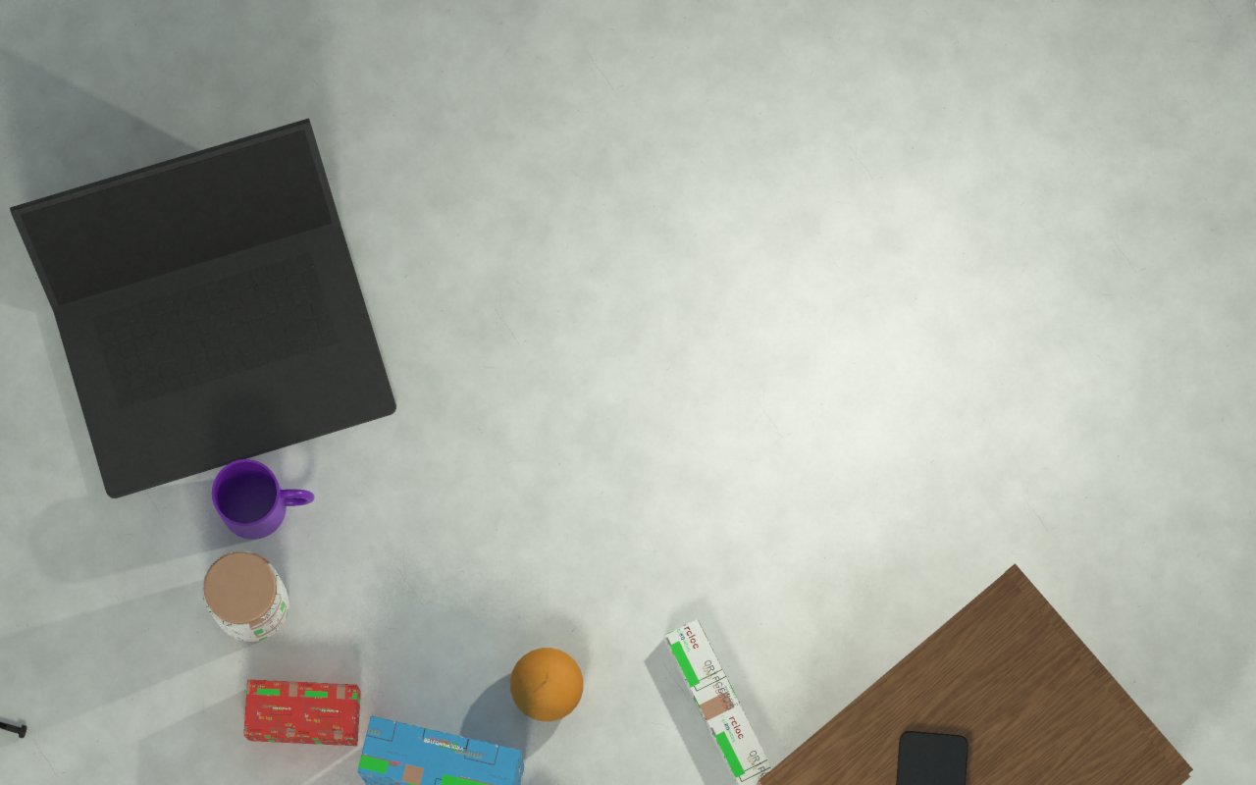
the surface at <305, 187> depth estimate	15.1 feet.
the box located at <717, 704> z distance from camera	15.0 feet.
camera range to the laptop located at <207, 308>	15.3 feet.
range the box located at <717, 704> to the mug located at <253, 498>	1.9 feet.
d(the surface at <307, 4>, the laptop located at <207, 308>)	1.3 feet.
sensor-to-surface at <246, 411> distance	15.3 feet.
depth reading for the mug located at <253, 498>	15.2 feet.
